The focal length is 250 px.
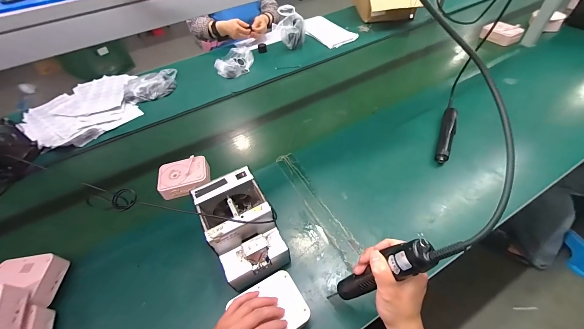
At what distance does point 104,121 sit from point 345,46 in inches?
39.78

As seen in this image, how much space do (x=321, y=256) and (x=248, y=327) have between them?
0.214 meters

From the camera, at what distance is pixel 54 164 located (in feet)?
2.632

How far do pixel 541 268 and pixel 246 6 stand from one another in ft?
6.039

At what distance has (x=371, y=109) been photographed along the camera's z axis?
0.847 metres

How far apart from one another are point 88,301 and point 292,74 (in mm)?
1006

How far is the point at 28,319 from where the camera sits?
1.478 feet

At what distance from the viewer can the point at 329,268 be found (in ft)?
1.760

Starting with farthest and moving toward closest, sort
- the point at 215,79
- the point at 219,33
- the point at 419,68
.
the point at 219,33 → the point at 215,79 → the point at 419,68

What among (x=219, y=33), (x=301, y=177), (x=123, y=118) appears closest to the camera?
(x=301, y=177)

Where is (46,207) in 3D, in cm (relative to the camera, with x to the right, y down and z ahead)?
(-68.6, 11.9, 71.2)

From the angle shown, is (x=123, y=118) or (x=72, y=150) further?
(x=123, y=118)

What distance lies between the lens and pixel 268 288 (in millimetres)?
471

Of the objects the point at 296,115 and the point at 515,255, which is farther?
the point at 515,255

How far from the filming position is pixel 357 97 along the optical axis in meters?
0.862

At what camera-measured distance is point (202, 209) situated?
0.489 metres

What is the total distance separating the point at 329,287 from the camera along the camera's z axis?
510 millimetres

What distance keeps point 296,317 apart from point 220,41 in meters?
1.248

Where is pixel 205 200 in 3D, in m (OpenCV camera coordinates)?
(-0.167, 0.070, 0.489)

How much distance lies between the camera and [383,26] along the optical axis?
4.196ft

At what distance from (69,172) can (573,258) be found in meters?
2.011

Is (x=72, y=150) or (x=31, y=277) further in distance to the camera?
(x=72, y=150)

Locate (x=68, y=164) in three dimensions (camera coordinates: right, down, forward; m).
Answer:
(-0.710, -0.001, 0.809)
